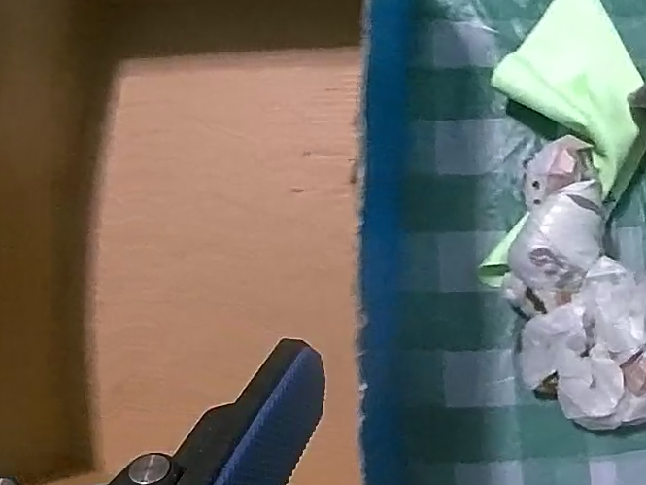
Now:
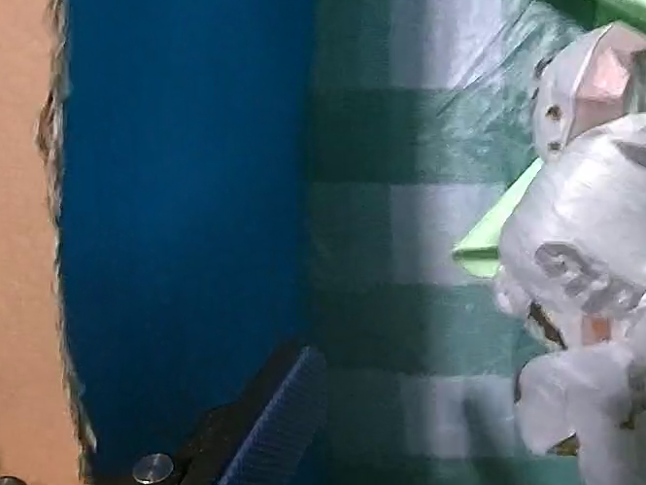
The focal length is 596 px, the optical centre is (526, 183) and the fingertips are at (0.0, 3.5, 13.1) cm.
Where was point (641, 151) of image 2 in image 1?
[583, 199]
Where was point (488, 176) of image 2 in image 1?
[496, 226]
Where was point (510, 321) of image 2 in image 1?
[514, 308]
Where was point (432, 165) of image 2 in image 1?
[463, 220]
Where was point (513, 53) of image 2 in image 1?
[509, 155]
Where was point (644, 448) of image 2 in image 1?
[595, 370]
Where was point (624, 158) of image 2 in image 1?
[575, 204]
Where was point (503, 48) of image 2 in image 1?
[503, 151]
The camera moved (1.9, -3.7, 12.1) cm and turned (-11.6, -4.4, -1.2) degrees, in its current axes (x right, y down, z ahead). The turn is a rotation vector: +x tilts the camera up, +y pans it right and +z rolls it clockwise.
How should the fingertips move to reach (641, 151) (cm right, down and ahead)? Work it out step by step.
Same point in image 1: (583, 199)
Lens distortion: small
With the camera's turn undone = (583, 199) rotated by (11.6, 4.4, 1.2) degrees = (632, 78)
Disparity in y = 78 - 151 = -73 px
Pixels from centre = 78 - 183 = -105 px
Depth = (focal length · move down - pixels from centre · move ahead) / disparity = (596 · (-3.7) - (-105) · 12.1) / (-73) = (-2205.2 - (-1270.5)) / (-73) = -934.7 / (-73) = 12.8 cm
Right of the camera = (x - centre x) · depth / focal length = (641 - 526) · 12.8 / 596 = 2.5 cm
Down from the camera = (y - centre y) · depth / focal length = (151 - 183) · 12.8 / 596 = -0.7 cm
From the fingertips = (right, down, depth) - fingertips = (2.5, -0.7, 12.8) - (0.0, 3.5, 13.1) = (2.5, -4.2, -0.3) cm
Is that point where the fingertips would close? no
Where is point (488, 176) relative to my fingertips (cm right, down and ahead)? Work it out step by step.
Same point in image 1: (496, 226)
Lens distortion: small
With the camera's turn undone = (496, 226) rotated by (11.6, 4.4, 1.2) degrees = (542, 105)
Disparity in y = 105 - 176 = -71 px
Pixels from centre = 105 - 183 = -78 px
Depth = (focal length · move down - pixels from centre · move ahead) / disparity = (596 · (-3.7) - (-78) · 12.1) / (-71) = (-2205.2 - (-943.8)) / (-71) = -1261.4 / (-71) = 17.8 cm
Right of the camera = (x - centre x) · depth / focal length = (488 - 526) · 17.8 / 596 = -1.1 cm
Down from the camera = (y - centre y) · depth / focal length = (176 - 183) · 17.8 / 596 = -0.2 cm
From the fingertips = (right, down, depth) - fingertips = (-1.1, -0.2, 17.8) - (0.0, 3.5, 13.1) = (-1.1, -3.7, 4.7) cm
Is that point where the fingertips would close? no
